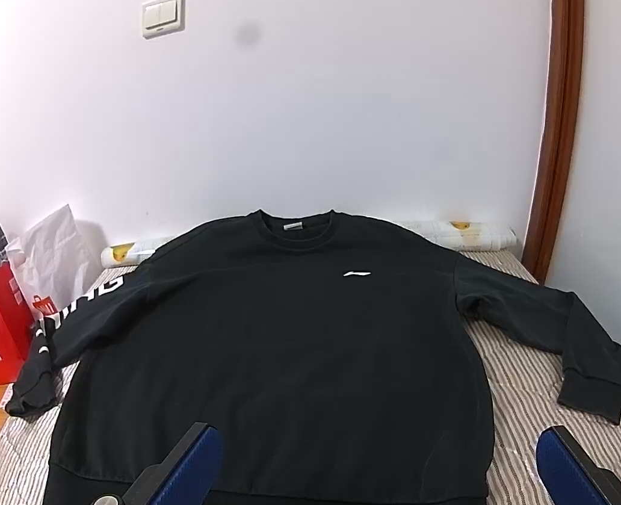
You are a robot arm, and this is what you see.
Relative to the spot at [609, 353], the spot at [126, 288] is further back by 30.3 cm.
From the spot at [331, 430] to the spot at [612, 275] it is 53.1 cm.
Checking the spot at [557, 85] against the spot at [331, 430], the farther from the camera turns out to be the spot at [557, 85].
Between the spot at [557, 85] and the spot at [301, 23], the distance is 49.6 cm.
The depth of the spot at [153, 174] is 74.4 cm.
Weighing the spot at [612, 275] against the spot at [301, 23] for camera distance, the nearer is the spot at [612, 275].
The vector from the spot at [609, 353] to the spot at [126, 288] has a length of 82.1 cm.
